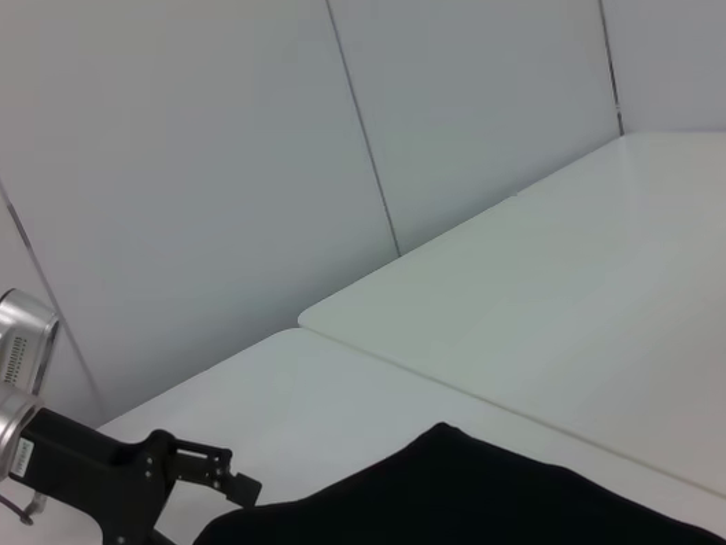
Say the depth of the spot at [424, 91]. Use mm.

roughly 985 mm

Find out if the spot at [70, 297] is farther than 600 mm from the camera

yes

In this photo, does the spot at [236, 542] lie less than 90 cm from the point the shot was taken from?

yes

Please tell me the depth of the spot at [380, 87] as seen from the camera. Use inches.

roughly 37.6 in

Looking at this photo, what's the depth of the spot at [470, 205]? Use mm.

roughly 1055 mm

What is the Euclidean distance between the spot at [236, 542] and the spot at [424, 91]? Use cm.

roughly 59.8 cm

